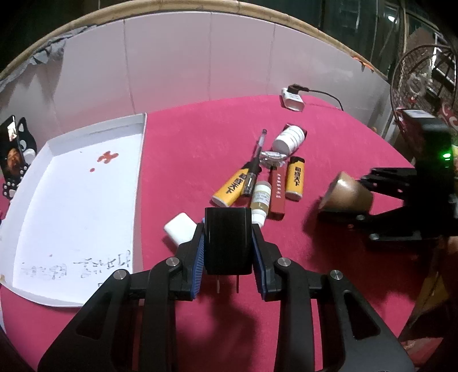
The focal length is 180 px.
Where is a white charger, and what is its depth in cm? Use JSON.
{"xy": [179, 229], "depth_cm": 14.9}
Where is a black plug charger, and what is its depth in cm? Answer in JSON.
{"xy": [228, 243], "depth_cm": 10.2}
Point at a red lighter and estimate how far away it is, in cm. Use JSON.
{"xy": [277, 191], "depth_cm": 20.1}
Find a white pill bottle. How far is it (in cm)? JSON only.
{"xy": [288, 138], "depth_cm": 25.1}
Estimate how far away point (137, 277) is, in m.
0.07
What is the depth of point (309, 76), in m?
0.50
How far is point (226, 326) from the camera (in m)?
0.11
